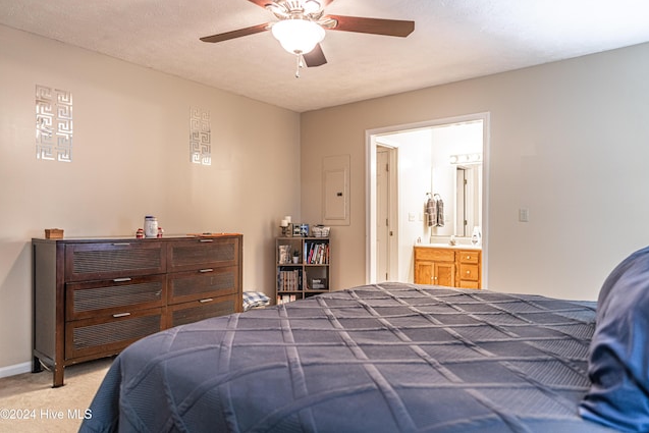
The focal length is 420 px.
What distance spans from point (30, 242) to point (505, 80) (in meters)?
4.31

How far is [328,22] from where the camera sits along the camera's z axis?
7.75 ft

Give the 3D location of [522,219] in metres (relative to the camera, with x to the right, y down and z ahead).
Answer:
(1.85, 0.03, 3.89)

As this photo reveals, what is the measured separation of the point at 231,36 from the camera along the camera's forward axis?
98.5 inches

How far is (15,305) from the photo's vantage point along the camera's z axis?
310 cm

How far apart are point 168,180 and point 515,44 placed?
3.30 metres

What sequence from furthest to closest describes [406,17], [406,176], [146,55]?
[406,176] → [146,55] → [406,17]

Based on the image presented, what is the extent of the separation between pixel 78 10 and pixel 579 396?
3429 mm

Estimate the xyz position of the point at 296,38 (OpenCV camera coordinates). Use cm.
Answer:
(-15, -98, 230)

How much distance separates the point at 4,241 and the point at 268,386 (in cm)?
286

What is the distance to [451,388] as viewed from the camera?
1076 millimetres

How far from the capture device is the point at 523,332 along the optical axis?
1616 millimetres

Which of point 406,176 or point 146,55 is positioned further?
point 406,176

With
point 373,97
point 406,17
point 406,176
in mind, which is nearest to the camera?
point 406,17

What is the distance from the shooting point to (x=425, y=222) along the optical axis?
6.29 meters

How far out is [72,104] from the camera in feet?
11.1

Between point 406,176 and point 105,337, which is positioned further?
point 406,176

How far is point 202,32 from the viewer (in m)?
3.13

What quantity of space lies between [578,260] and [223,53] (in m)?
3.53

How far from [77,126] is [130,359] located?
2631 millimetres

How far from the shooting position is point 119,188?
367 centimetres

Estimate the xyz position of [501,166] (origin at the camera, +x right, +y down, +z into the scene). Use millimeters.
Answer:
(1705, -480, 4002)
